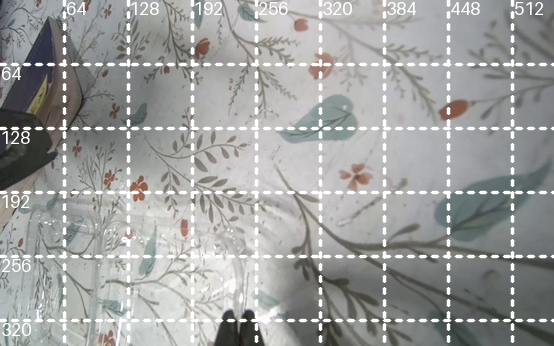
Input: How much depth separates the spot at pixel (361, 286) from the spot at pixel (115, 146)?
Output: 73 mm
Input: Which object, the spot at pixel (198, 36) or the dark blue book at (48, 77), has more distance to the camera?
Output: The dark blue book at (48, 77)
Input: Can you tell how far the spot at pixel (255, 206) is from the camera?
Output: 121 mm
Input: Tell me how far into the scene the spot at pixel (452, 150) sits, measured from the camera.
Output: 96 mm
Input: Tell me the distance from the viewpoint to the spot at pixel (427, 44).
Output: 105 mm
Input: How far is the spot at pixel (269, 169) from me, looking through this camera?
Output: 121 mm
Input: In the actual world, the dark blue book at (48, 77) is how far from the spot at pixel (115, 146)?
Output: 101 mm
